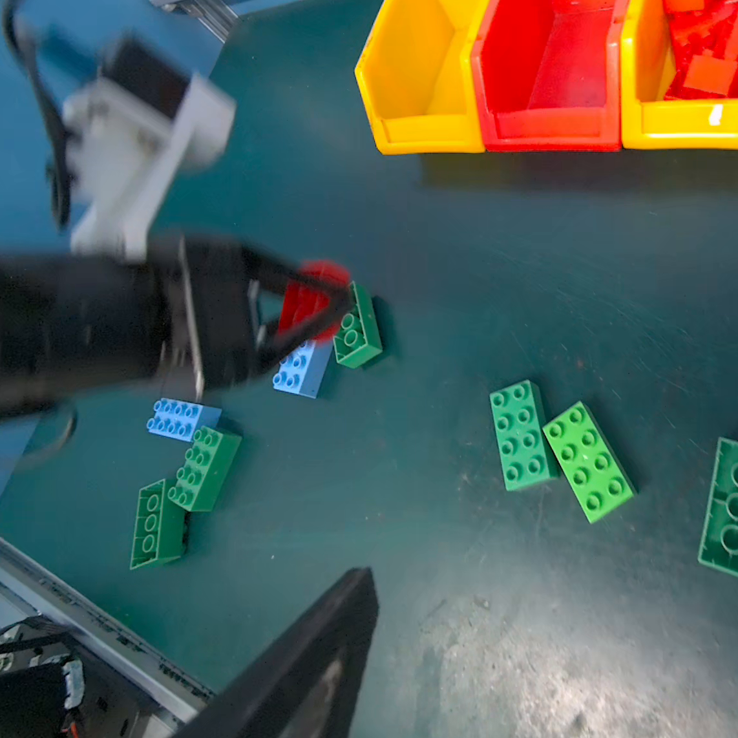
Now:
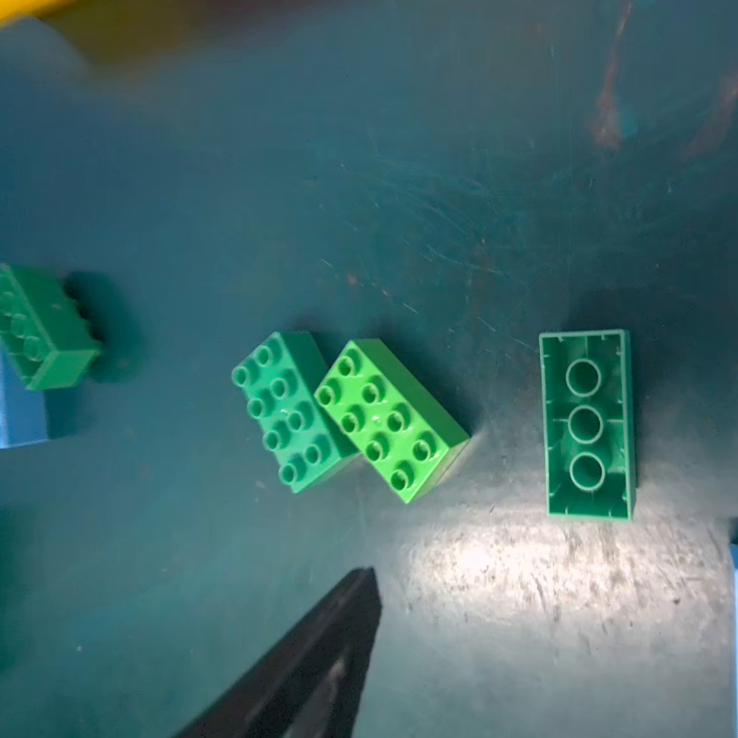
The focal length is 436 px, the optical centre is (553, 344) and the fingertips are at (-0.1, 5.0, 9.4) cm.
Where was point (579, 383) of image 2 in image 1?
out of view
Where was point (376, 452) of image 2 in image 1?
[579, 479]
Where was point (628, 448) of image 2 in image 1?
out of view
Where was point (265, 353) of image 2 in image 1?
[519, 390]
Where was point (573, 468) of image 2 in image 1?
[724, 534]
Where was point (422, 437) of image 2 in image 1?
[616, 479]
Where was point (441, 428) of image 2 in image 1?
[627, 479]
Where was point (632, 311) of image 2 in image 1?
out of view
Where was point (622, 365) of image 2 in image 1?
out of view
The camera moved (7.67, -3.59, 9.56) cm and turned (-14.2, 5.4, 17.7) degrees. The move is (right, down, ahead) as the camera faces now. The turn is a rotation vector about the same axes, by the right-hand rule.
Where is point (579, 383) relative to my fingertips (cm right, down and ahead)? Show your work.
Same point in image 1: out of view, so can't triangulate
Estimated depth ≈ 16.0 cm
Right of the camera = (x - centre x) · depth / focal length = (579 - 553) · 16.0 / 436 = 1.0 cm
Down from the camera = (y - centre y) · depth / focal length = (383 - 344) · 16.0 / 436 = 1.4 cm
From the fingertips = (right, down, depth) - fingertips = (1.0, 1.4, 16.0) - (-0.1, 5.0, 9.4) = (1.1, -3.6, 6.6) cm
Is that point where the fingertips would close? no
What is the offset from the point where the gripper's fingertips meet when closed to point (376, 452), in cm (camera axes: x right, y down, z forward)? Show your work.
Same point in image 1: (579, 479)
Lens distortion: small
With the camera's turn undone = (579, 479) rotated by (14.2, -5.4, -17.7) degrees = (560, 361)
Disparity in x = 560 - 376 = 184 px
Pixels from centre = 560 - 553 = 7 px
Depth = (focal length · move right - pixels from centre · move ahead) / disparity = (436 · 7.67 - 7 · 9.56) / 184 = (3344.12 - 66.92) / 184 = 3277.2 / 184 = 17.8 cm
Right of the camera ≈ -7.2 cm
Down from the camera ≈ 4.1 cm
From the fingertips = (right, down, depth) - fingertips = (-7.2, 4.1, 17.8) - (-0.1, 5.0, 9.4) = (-7.1, -0.9, 8.4) cm
Is that point where the fingertips would close? no
